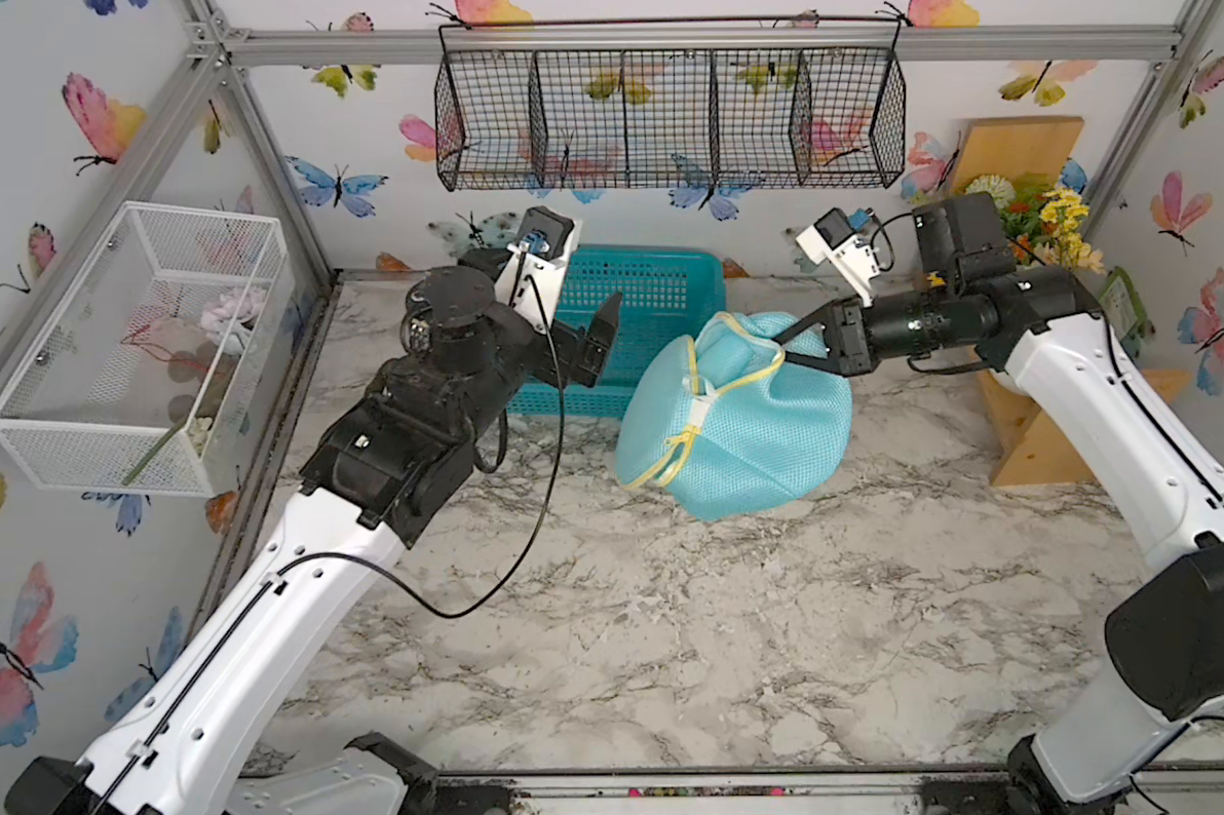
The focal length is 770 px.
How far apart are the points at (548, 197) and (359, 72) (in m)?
0.302
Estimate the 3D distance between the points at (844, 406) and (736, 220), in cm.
52.7
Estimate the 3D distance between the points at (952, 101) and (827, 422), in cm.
56.9
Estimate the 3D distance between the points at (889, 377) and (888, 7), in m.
0.489
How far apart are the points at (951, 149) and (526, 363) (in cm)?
77.4
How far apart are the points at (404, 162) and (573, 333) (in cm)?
64.4
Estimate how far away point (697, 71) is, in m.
0.963
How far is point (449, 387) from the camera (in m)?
0.503
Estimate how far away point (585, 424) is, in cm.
105.8
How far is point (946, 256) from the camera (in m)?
0.653
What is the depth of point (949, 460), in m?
1.021
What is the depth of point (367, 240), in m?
1.226
